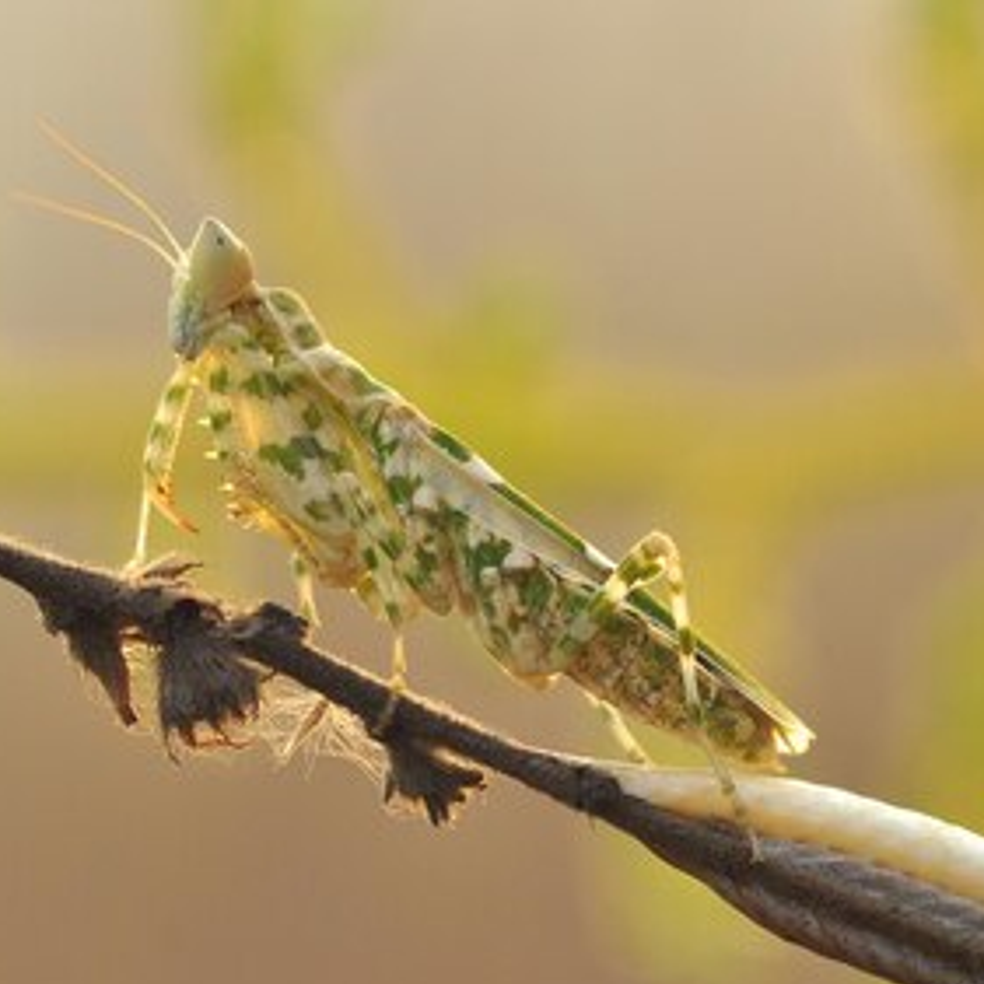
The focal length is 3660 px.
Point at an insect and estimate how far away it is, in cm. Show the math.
Location: (418, 509)
Edge pixels: (33, 201), (775, 761)
Apparent size = √((775 - 33)² + (761 - 201)²) = 930 px
Actual size ≈ 4.3 cm
Depth = focal length × actual size / apparent size = 3660 × 4.3 / 930 = 16.9 cm
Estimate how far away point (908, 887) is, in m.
0.12
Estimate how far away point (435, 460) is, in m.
0.17
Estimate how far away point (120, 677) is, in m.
0.13
